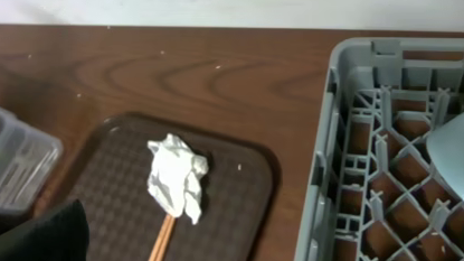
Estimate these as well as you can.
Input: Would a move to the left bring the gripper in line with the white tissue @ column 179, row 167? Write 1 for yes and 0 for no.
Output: 1
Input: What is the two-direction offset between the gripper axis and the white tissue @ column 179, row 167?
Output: Left by 130 millimeters / down by 200 millimeters.
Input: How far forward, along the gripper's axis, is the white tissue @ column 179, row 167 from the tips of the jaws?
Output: Approx. 310 millimeters.
